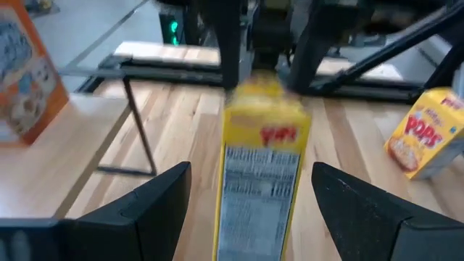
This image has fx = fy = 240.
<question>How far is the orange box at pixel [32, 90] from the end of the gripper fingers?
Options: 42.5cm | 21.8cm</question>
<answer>21.8cm</answer>
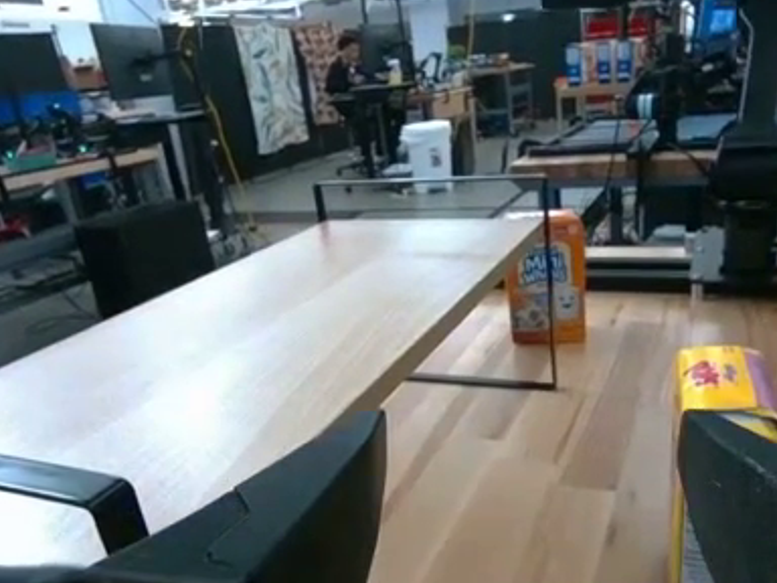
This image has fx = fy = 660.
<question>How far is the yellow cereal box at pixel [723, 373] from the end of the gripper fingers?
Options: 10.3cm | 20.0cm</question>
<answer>20.0cm</answer>
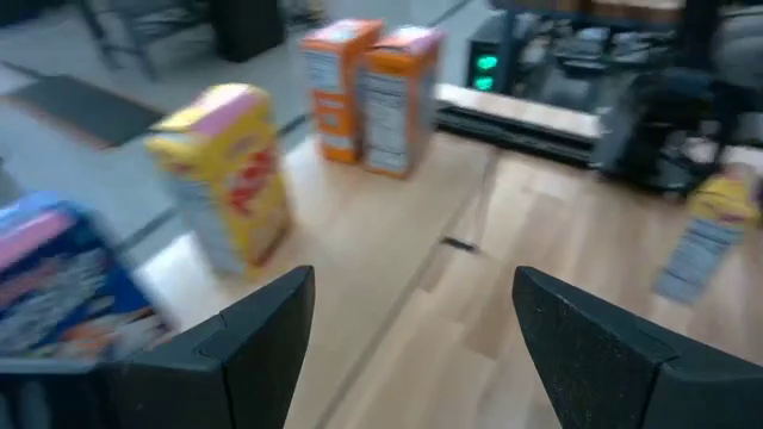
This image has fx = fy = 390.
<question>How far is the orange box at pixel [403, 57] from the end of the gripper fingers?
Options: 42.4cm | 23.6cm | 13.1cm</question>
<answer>23.6cm</answer>
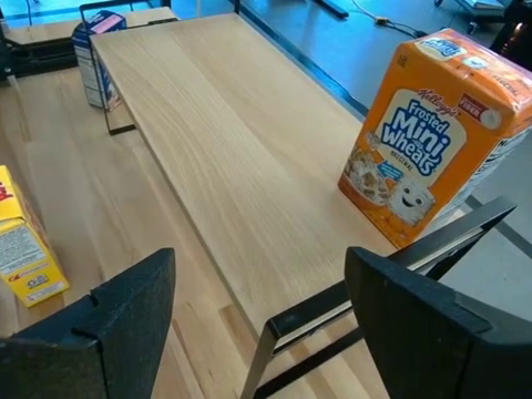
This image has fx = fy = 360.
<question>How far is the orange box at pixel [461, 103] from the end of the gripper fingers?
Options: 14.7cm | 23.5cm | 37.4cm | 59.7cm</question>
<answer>14.7cm</answer>
